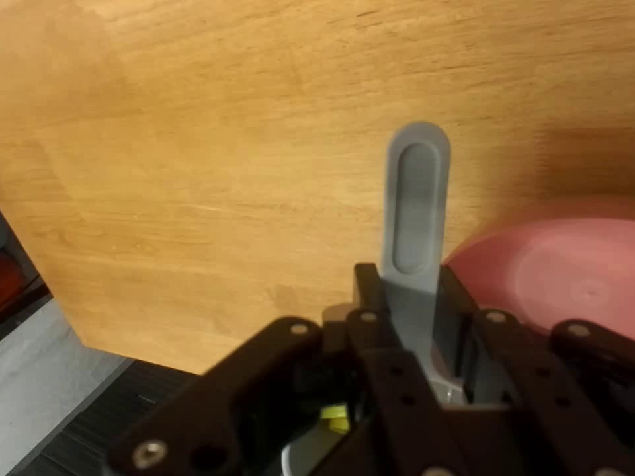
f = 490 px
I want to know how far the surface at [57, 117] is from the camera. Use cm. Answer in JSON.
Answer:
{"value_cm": 42.3}
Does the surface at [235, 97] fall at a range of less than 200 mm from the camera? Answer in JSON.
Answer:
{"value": false}
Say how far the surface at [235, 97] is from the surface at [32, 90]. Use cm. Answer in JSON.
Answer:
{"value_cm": 21.8}
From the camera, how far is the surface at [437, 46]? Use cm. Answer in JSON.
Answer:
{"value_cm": 25.1}
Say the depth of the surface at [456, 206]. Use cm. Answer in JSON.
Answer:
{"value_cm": 29.4}
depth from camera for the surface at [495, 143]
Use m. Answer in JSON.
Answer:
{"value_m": 0.264}
